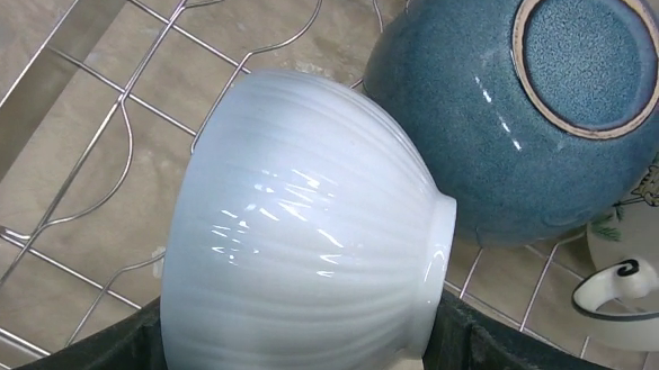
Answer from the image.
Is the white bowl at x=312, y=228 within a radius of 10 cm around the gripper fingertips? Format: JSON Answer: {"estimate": true}
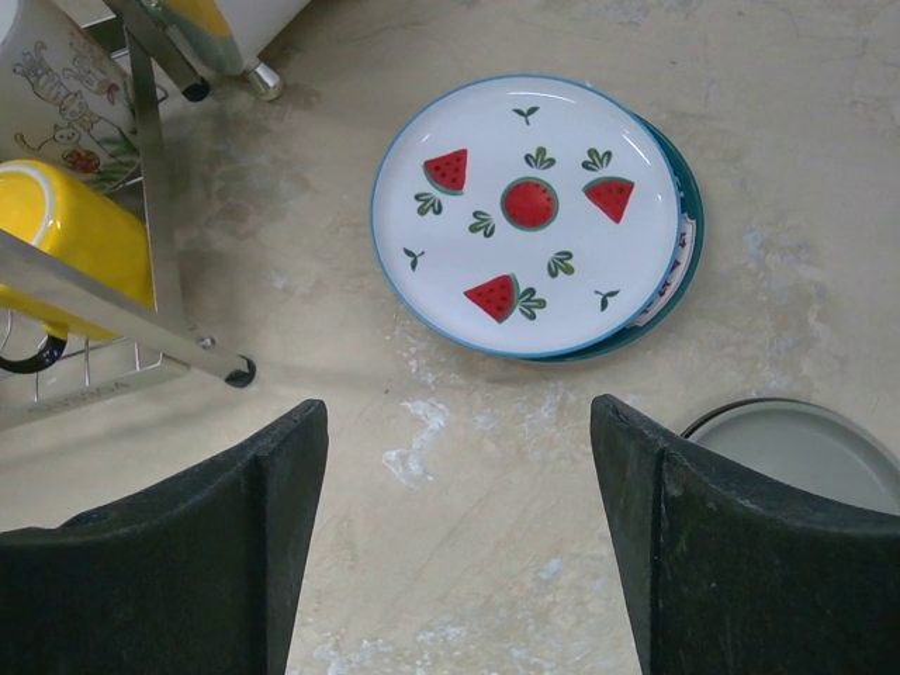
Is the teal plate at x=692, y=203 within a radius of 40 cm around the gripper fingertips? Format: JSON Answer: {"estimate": true}
